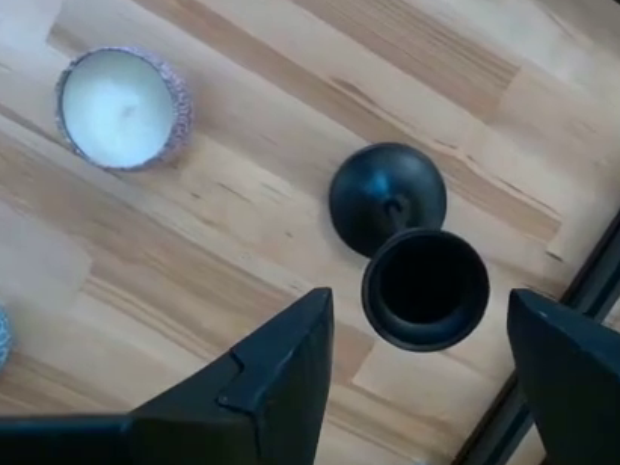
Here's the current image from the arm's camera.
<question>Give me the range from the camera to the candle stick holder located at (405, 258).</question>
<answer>12.9 cm.</answer>
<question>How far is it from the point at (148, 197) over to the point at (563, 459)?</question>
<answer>26.6 cm.</answer>
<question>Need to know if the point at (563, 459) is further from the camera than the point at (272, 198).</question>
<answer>Nope.</answer>
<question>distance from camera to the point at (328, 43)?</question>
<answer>27.3 cm.</answer>
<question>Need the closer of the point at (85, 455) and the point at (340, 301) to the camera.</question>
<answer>The point at (85, 455).</answer>
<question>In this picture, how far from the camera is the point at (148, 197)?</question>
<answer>29.8 cm.</answer>
